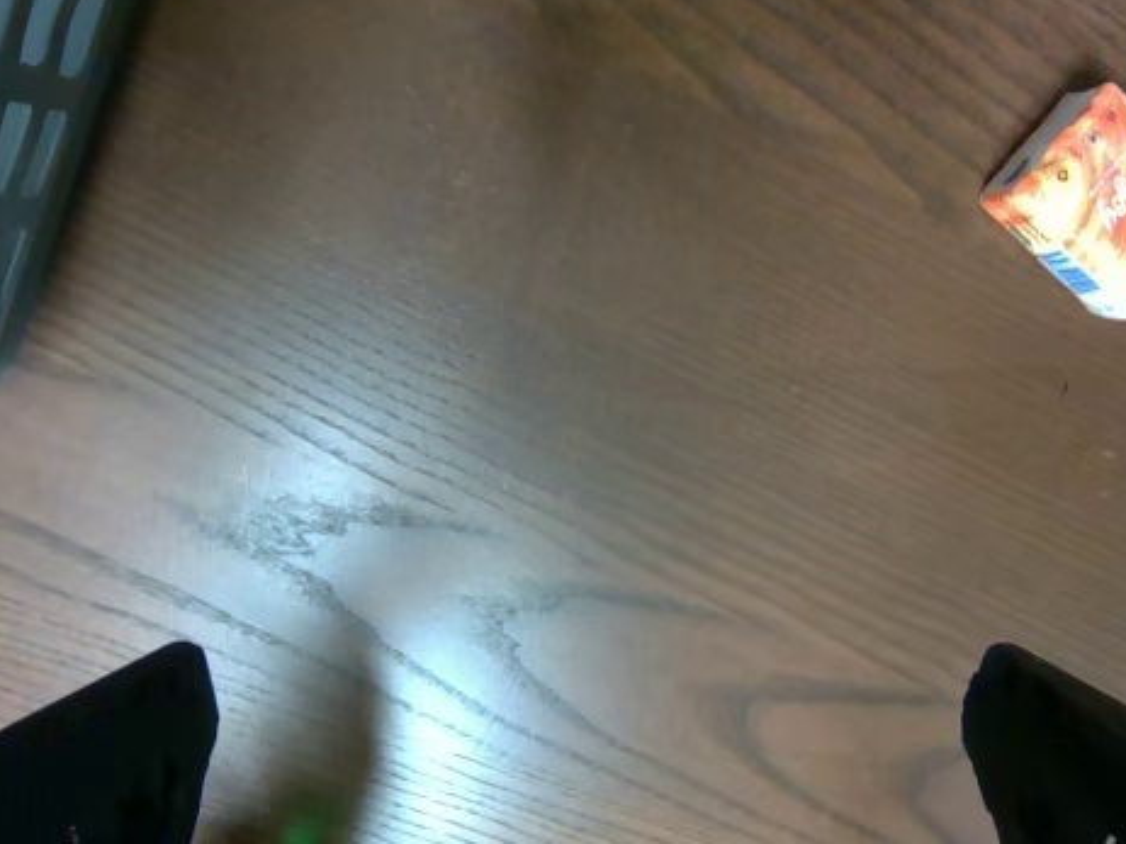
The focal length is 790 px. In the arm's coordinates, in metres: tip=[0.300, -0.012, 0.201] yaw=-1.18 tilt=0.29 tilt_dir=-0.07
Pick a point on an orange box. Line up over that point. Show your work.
Orange box: at (1102, 198)
Spot straight below the gripper: (512, 391)
Gap right in the image ≈ 0.208 m
Gap up in the image ≈ 0.072 m
Image right, in the arm's axes = (cos(yaw), sin(yaw)) = (cos(-1.18), sin(-1.18)) = (0.381, -0.925)
Image up, in the arm's axes = (-sin(yaw), cos(yaw)) = (0.925, 0.381)
Move = gap right × image right + gap up × image up = 0.208 × (0.381, -0.925) + 0.072 × (0.925, 0.381) = (0.146, -0.165) m
Goal = tip + move = (0.300, -0.012) + (0.146, -0.165) = (0.446, -0.177) m
Length of the move = √(0.146² + (-0.165)²) = 0.220 m
Already lined up (within 0.02 m)? 0.220 ≥ 0.02, so no
